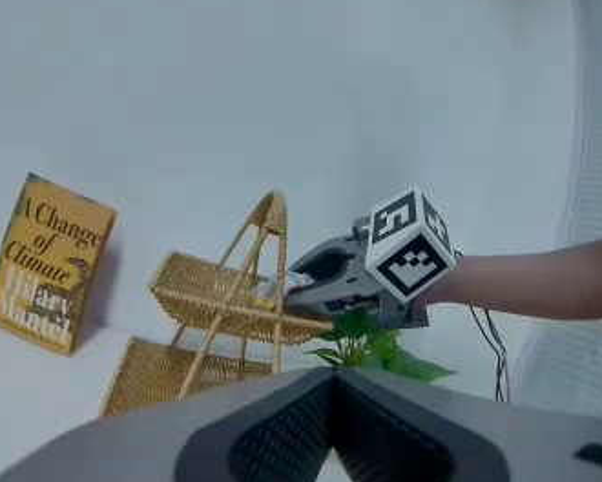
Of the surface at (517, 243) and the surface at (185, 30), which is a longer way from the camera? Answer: The surface at (517, 243)
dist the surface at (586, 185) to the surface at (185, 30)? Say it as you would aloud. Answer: Forty-one inches
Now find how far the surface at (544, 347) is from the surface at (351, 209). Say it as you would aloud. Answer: Twenty-four inches
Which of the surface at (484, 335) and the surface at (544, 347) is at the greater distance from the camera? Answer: The surface at (484, 335)
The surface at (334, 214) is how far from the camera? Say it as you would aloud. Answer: Twenty-four inches
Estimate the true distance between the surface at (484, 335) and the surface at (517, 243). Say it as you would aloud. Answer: Eleven inches
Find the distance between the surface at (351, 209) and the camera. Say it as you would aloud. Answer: Twenty-four inches
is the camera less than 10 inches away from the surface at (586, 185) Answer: No
